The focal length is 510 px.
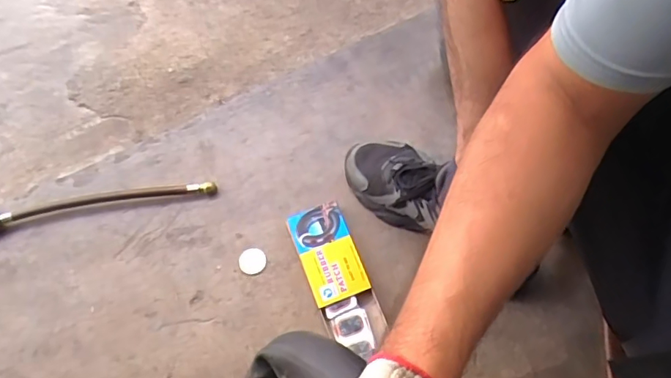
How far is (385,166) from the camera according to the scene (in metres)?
0.685

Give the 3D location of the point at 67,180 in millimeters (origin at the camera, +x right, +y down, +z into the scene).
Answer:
(-410, -13, 773)

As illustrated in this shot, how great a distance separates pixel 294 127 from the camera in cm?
79.8

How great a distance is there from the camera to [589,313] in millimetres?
650

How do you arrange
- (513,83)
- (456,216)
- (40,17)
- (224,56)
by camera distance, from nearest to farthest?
1. (456,216)
2. (513,83)
3. (224,56)
4. (40,17)

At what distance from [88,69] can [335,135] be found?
498 mm

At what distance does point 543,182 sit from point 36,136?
2.715ft

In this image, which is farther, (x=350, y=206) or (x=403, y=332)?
(x=350, y=206)

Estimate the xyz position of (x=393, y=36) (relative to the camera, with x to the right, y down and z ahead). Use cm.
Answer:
(10.0, -26.3, 87.7)

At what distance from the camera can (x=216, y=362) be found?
0.647 metres

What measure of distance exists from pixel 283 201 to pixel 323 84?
223mm

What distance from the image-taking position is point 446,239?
315mm

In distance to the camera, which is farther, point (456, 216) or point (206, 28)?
point (206, 28)

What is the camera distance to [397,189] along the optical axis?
0.653m

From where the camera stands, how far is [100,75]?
0.924 meters

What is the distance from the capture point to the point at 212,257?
70.7 cm

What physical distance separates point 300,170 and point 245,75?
0.236m

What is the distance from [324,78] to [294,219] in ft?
0.891

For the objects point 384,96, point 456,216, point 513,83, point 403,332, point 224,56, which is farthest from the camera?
point 224,56

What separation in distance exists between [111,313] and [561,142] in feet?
1.964

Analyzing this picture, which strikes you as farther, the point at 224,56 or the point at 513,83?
the point at 224,56

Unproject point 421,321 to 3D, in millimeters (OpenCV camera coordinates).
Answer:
(48, 74, 284)

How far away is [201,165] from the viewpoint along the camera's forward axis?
0.771 m
